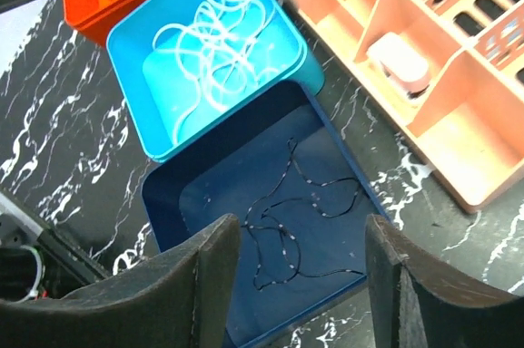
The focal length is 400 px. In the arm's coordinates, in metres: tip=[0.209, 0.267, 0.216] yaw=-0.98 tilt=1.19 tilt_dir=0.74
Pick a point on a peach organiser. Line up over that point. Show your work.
Peach organiser: pixel (479, 125)
Spot straight below the gripper: (392, 262)
Error right in the picture: about 0.080 m
Error up in the picture: about 0.111 m
Picture right, in the arm's axes = (cos(yaw), sin(yaw)) = (cos(-0.98), sin(-0.98)) = (0.557, -0.830)
Picture up, in the arm's axes = (-sin(yaw), cos(yaw)) = (0.830, 0.557)
Move = error right * picture right + error up * picture up = 0.080 * (0.557, -0.830) + 0.111 * (0.830, 0.557) = (0.137, -0.005) m
Target = tip + move = (0.209, 0.267) + (0.137, -0.005) = (0.346, 0.262) m
Length of the move = sqrt(0.137^2 + (-0.005)^2) = 0.137 m
Lined up before the move (within 0.02 m)? 0.137 >= 0.02, so no
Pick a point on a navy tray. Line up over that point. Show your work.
Navy tray: pixel (224, 172)
Spot straight below the gripper: (392, 262)
Error right in the picture: about -0.165 m
Error up in the picture: about 0.095 m
Picture right, in the arm's axes = (cos(yaw), sin(yaw)) = (cos(-0.98), sin(-0.98)) = (0.557, -0.830)
Picture up, in the arm's axes = (-sin(yaw), cos(yaw)) = (0.830, 0.557)
Move = error right * picture right + error up * picture up = -0.165 * (0.557, -0.830) + 0.095 * (0.830, 0.557) = (-0.013, 0.190) m
Target = tip + move = (0.209, 0.267) + (-0.013, 0.190) = (0.196, 0.457) m
Length of the move = sqrt((-0.013)^2 + 0.190^2) = 0.190 m
Lined up before the move (within 0.02 m)? 0.190 >= 0.02, so no
